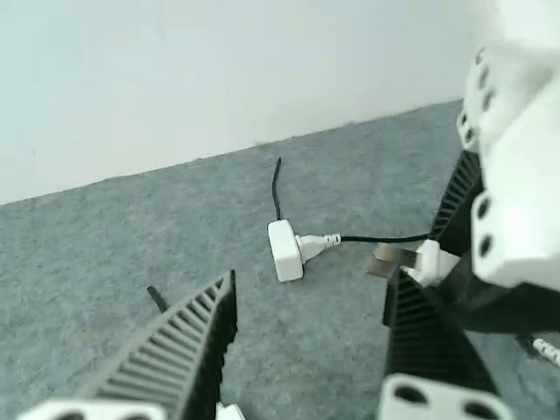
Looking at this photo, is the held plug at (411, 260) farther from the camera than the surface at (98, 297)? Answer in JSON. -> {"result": false}
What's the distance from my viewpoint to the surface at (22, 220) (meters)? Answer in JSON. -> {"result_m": 0.430}
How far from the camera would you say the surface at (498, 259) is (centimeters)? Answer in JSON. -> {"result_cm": 8.2}
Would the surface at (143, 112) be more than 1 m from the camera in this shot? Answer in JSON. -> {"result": false}
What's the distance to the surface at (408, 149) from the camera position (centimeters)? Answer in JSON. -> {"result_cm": 45.0}
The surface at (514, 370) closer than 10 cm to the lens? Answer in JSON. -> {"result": false}
